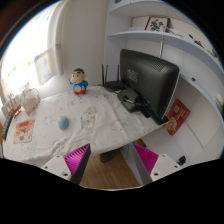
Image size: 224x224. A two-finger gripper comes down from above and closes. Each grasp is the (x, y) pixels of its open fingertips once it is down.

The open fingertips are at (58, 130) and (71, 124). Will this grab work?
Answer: No

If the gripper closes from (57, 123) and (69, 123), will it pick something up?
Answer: Yes

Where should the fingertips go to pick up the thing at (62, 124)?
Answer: [[56, 126], [69, 120]]

